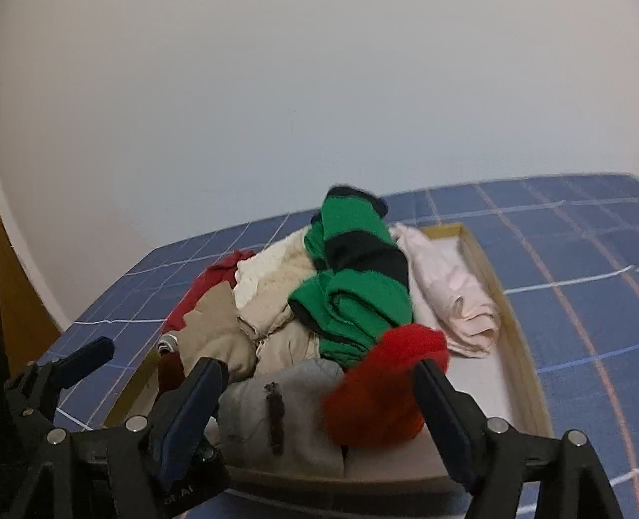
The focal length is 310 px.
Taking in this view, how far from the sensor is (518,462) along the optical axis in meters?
0.051

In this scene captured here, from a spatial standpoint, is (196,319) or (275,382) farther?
(196,319)

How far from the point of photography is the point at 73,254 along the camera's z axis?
87.9 cm

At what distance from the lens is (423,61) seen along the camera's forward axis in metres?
0.419

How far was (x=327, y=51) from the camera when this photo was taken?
1.463 ft

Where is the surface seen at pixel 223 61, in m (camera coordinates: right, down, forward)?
(-0.182, -0.389, 0.484)

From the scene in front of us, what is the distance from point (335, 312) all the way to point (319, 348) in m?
0.029

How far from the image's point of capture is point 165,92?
1.752 feet

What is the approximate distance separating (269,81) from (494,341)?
1.774 ft

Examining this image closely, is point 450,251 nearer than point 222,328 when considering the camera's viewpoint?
No

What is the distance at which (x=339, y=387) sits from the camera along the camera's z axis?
0.153 meters

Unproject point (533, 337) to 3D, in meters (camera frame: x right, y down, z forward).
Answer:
(0.159, 0.055, 0.181)

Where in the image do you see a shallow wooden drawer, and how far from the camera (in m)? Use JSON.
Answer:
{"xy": [517, 345], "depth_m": 0.156}

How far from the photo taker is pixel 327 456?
13.7cm

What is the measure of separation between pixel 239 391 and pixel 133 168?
0.716m

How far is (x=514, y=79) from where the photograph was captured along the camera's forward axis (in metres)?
0.386

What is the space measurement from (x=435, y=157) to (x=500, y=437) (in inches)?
20.45

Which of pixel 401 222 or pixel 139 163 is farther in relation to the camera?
pixel 139 163
